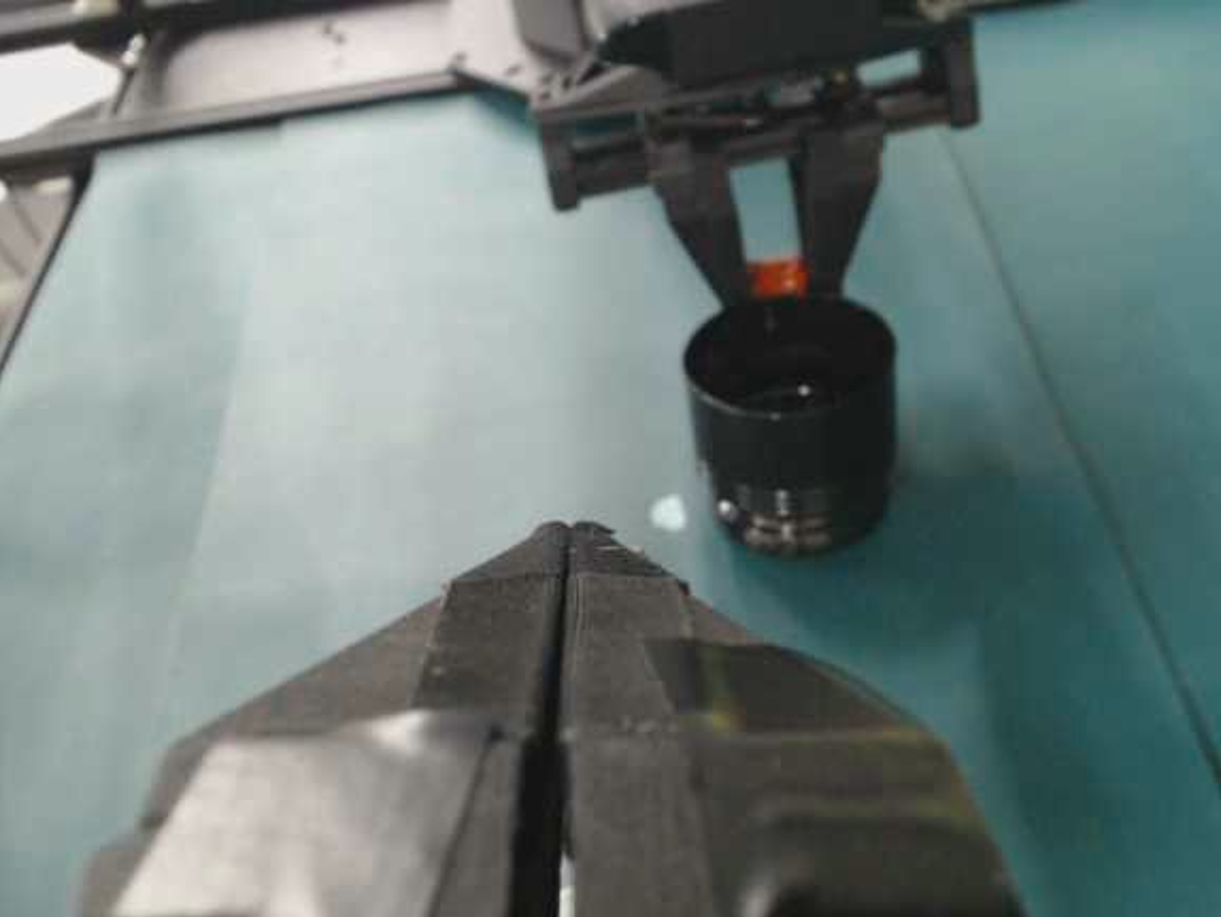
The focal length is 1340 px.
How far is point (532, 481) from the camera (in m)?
0.524
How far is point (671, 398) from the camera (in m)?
0.549
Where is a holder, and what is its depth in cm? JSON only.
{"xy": [792, 426], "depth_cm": 42.1}
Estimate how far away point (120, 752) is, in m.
0.456
